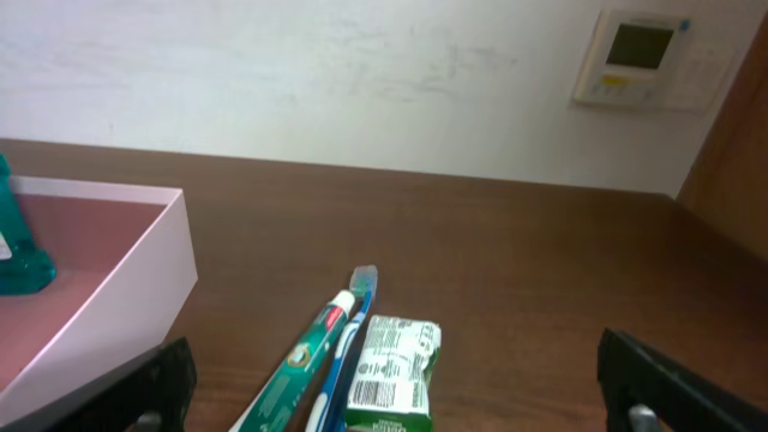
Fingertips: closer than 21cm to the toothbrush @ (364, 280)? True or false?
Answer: False.
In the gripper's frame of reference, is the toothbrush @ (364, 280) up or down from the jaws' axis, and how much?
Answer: 13.5cm down.
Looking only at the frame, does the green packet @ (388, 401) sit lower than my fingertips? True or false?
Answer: True.
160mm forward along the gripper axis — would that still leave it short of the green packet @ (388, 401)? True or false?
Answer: False.
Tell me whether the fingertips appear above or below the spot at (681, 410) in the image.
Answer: Above.
